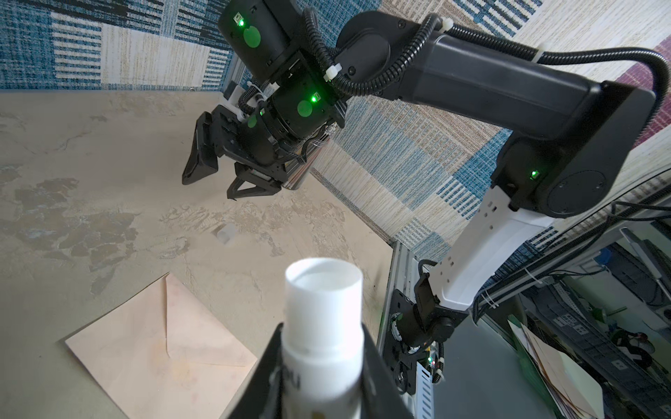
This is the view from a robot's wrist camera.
depth at the white plastic tube at 323,326:
2.4 inches
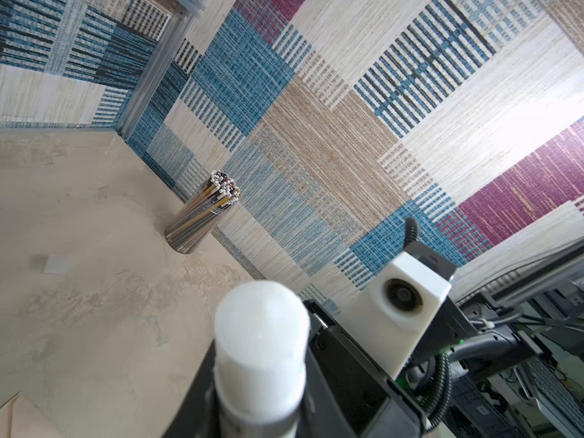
depth at the stick at 199,219:
20.1 inches
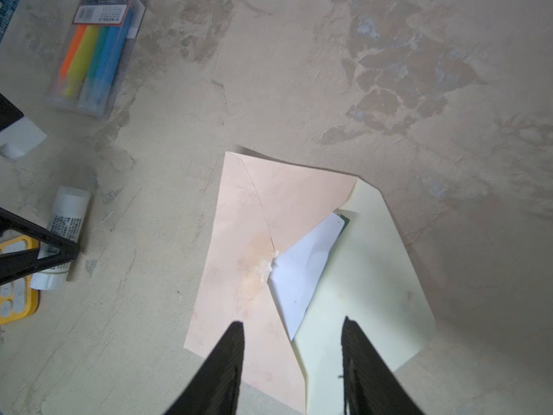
depth at the peach-pink envelope at 252,215:
7.8 inches
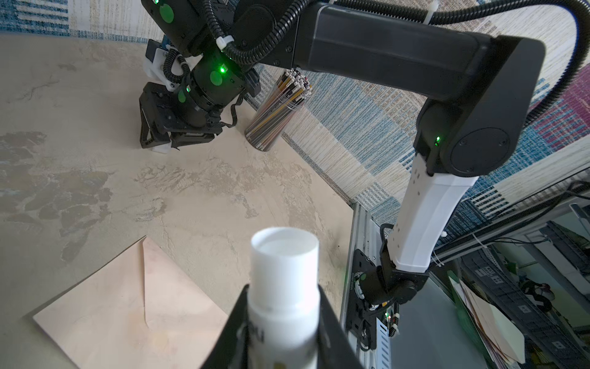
depth at the white glue stick tube at 284,261:
2.4 inches
